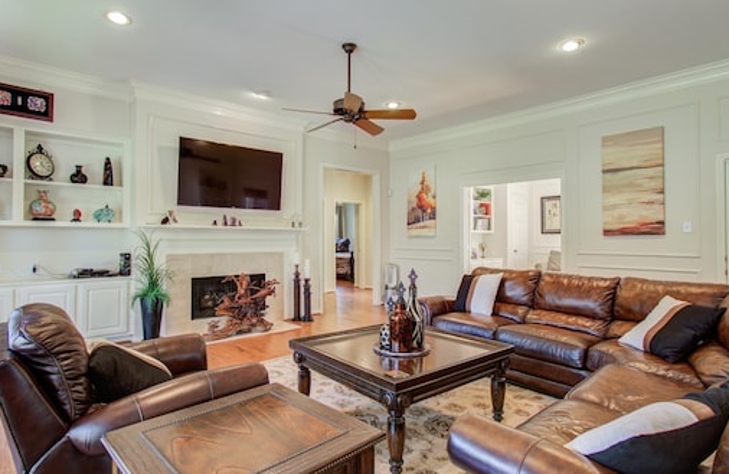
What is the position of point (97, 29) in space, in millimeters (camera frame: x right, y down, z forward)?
(-2176, -1690, 3345)

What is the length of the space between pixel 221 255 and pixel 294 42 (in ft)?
9.60

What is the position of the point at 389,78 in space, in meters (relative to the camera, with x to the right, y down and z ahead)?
(0.27, -1.68, 4.33)

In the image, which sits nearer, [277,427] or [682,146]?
[277,427]

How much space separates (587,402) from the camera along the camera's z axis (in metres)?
1.99

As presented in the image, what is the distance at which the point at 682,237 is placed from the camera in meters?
4.20

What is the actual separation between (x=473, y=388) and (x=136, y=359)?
255 cm

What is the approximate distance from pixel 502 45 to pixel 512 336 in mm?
2481

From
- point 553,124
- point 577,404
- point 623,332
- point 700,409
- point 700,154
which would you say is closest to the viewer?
point 700,409

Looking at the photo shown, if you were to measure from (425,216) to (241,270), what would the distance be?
301 centimetres

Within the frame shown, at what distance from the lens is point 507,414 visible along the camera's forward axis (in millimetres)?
2843

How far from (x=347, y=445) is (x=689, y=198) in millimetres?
4508

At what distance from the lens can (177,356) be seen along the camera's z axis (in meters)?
2.40

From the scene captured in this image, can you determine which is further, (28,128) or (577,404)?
(28,128)

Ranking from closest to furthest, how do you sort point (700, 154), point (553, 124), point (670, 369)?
point (670, 369)
point (700, 154)
point (553, 124)

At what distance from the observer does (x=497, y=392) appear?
2683mm

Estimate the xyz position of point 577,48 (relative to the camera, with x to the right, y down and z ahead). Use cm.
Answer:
(186, -166, 358)

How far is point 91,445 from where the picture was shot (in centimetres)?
144

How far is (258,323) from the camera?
207 inches

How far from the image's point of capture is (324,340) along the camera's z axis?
116 inches

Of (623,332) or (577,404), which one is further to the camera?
(623,332)

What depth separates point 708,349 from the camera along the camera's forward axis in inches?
101

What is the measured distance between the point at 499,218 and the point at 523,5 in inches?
188
